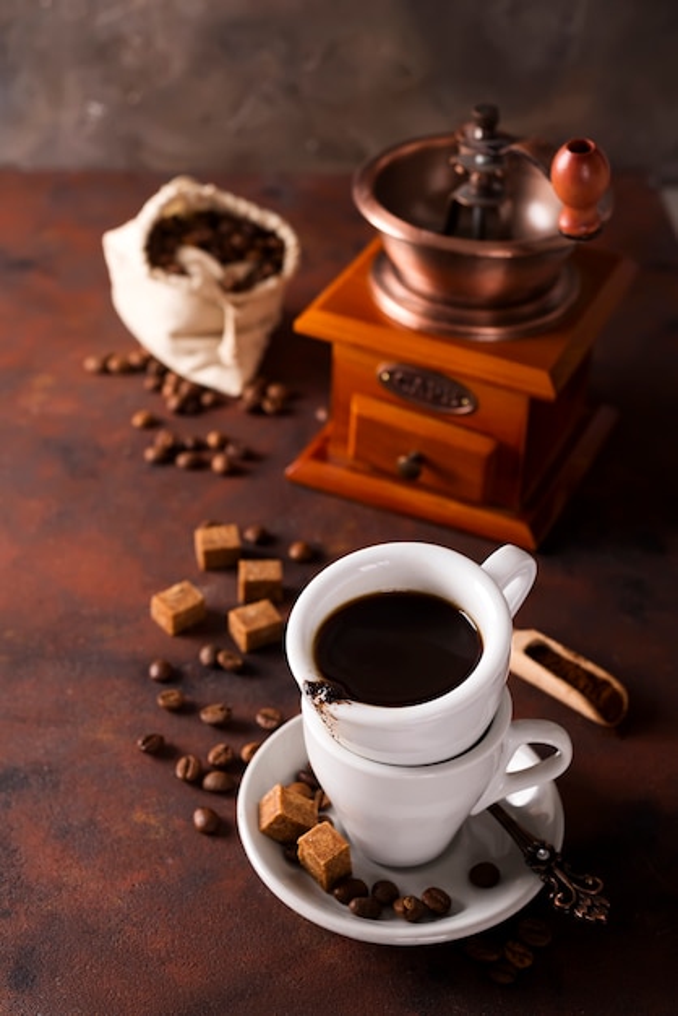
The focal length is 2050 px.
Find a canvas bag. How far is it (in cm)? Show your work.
Position in the image: (197, 294)
Opposite edges: (150, 198), (244, 387)
Size in pixels = sqrt((244 - 150)^2 + (387 - 198)^2) = 211 px
True size ≈ 10.4 cm
Distance from the camera = focal length * true size / size in pixels = 2050 * 10.4 / 211 = 101.0 cm
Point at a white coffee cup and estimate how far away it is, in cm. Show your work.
Position in the image: (429, 792)
Opposite edges: (334, 802), (571, 757)
Size in pixels = sqrt((571 - 334)^2 + (802 - 757)^2) = 241 px
True size ≈ 8.6 cm
Distance from the camera = focal length * true size / size in pixels = 2050 * 8.6 / 241 = 73.2 cm
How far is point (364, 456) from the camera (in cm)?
94.4
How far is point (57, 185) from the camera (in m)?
1.19
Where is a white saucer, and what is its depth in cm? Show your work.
Position in the image: (409, 882)
Opposite edges: (240, 833), (539, 882)
Size in pixels = sqrt((539 - 240)^2 + (882 - 833)^2) = 303 px
True size ≈ 11.1 cm
Distance from the camera = focal length * true size / size in pixels = 2050 * 11.1 / 303 = 75.1 cm
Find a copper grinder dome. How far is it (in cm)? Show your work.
Position in the image: (479, 228)
Opposite edges: (375, 260), (609, 192)
Size in pixels = sqrt((609 - 375)^2 + (260 - 192)^2) = 244 px
True size ≈ 10.6 cm
Distance from the camera = focal length * true size / size in pixels = 2050 * 10.6 / 244 = 89.1 cm
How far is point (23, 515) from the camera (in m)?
0.94
